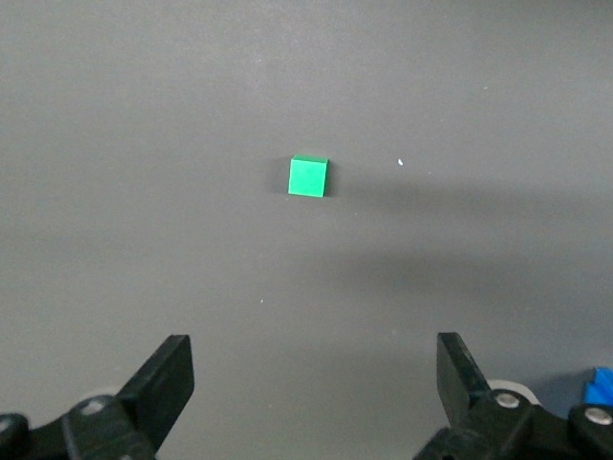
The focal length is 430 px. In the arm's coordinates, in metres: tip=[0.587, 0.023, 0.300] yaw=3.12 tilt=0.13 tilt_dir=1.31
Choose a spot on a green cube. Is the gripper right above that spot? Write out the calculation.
Green cube: at (309, 170)
Where the gripper would land: (341, 200)
Gap right in the picture ≈ -0.031 m
Gap up in the picture ≈ 0.037 m
Picture right, in the arm's axes = (cos(yaw), sin(yaw)) = (cos(3.12), sin(3.12)) = (-1.000, 0.022)
Picture up, in the arm's axes = (-sin(yaw), cos(yaw)) = (-0.022, -1.000)
Move = gap right · picture right + gap up · picture up = -0.031 · (-1.000, 0.022) + 0.037 · (-0.022, -1.000) = (0.030, -0.038) m
Goal = tip + move = (0.587, 0.023) + (0.030, -0.038) = (0.617, -0.015) m
Distance to move = √(0.030² + (-0.038)²) = 0.048 m
Lined up (within 0.02 m)? 0.048 ≥ 0.02, so no
